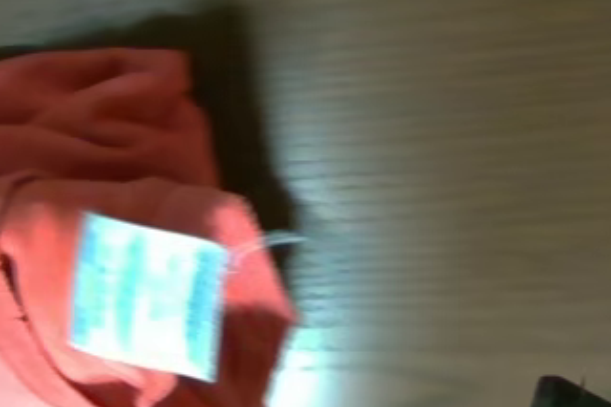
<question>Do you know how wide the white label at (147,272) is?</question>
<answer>3.4 centimeters</answer>
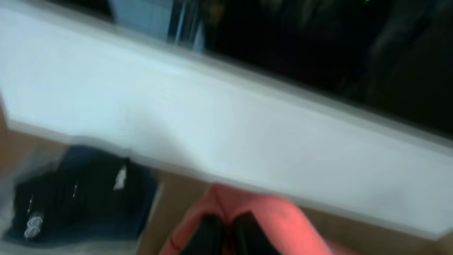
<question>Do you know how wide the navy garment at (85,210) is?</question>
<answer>33.2 centimeters</answer>
